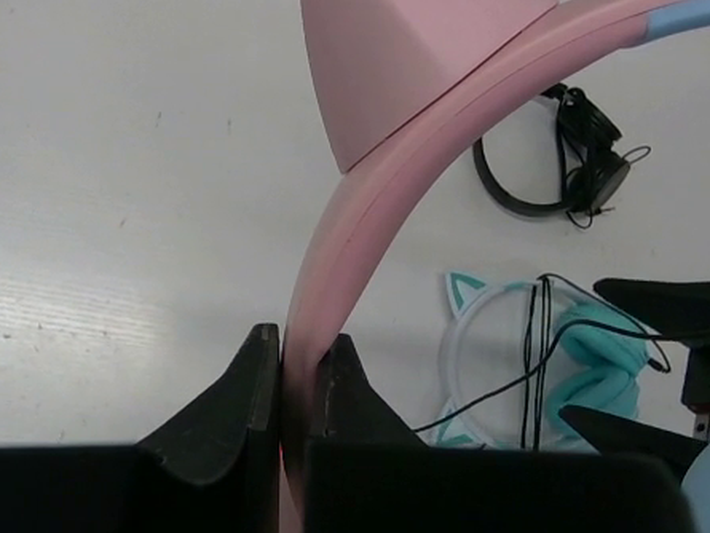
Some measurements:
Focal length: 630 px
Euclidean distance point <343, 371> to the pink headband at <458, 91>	5 centimeters.
